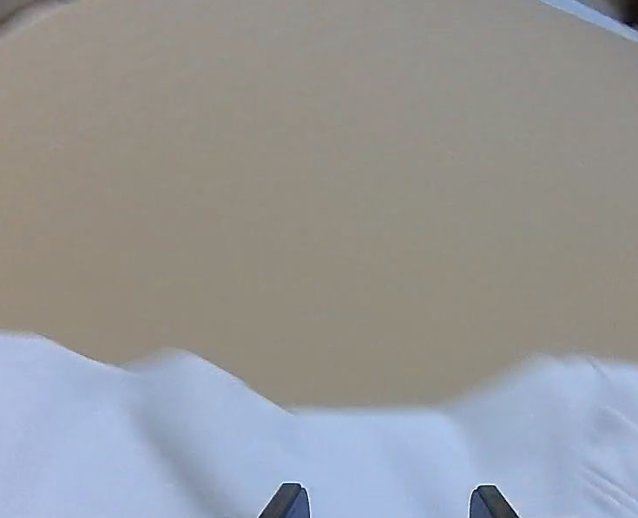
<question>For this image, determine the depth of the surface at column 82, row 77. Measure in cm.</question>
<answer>44.8 cm.</answer>
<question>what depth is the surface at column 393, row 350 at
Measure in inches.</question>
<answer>11.5 in.</answer>
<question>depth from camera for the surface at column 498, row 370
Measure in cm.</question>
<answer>29.5 cm.</answer>
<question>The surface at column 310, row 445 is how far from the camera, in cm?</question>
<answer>22.5 cm.</answer>
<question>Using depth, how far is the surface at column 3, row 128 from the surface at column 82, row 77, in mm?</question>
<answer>90 mm.</answer>
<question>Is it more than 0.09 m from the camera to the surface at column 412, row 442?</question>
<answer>Yes.</answer>
